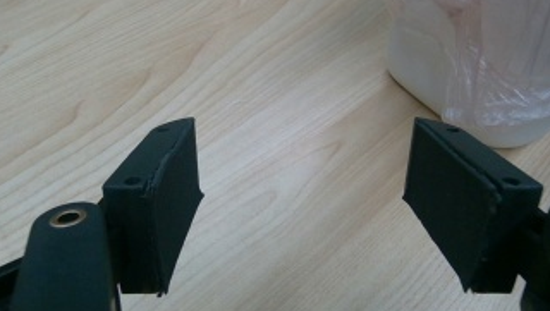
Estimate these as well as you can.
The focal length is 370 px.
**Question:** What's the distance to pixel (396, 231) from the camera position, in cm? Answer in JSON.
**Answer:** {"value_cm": 18.0}

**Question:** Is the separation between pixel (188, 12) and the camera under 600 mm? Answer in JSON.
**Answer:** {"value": true}

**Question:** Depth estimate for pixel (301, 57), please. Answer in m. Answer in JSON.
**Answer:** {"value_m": 0.257}

